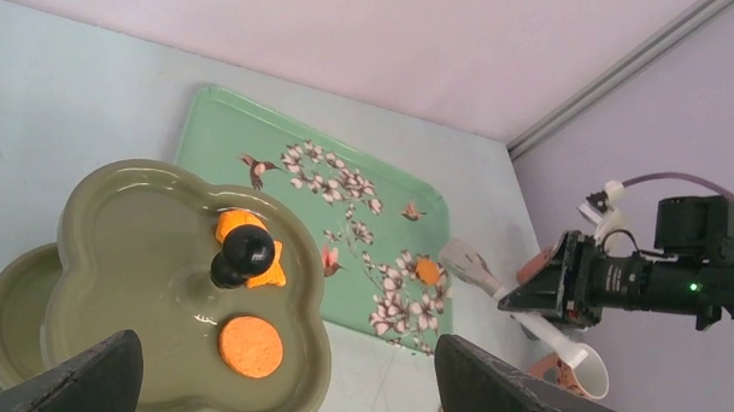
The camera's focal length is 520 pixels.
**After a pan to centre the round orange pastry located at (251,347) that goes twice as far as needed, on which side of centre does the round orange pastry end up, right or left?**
right

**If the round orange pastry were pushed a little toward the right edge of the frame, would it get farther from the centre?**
no

